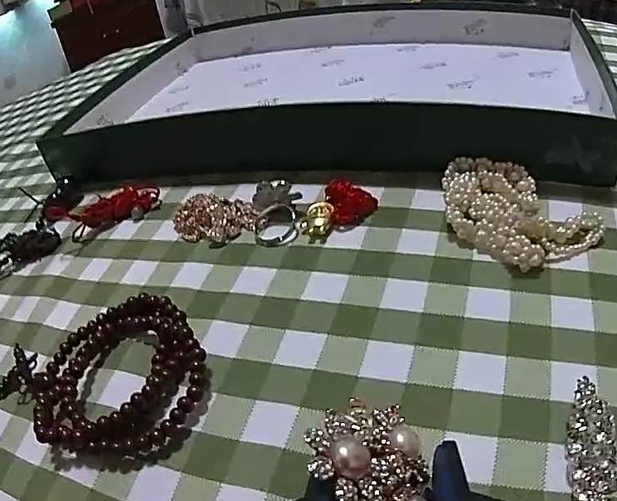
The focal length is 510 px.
Camera-to-point at [430, 353] range? Answer: ~15.0 cm.
Let me check the distance from the point at [430, 353] to the point at [420, 374]. Answer: ~0.9 cm.
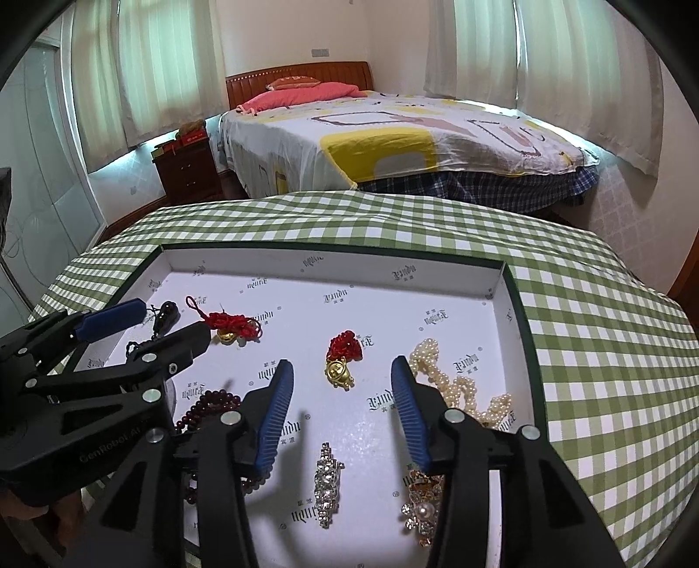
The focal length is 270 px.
Camera-to-point at [272, 209] range? Answer: ~34.9 cm.
Let me check the distance from the point at [374, 445] to the point at [423, 134]. Answer: ~48.3 cm.
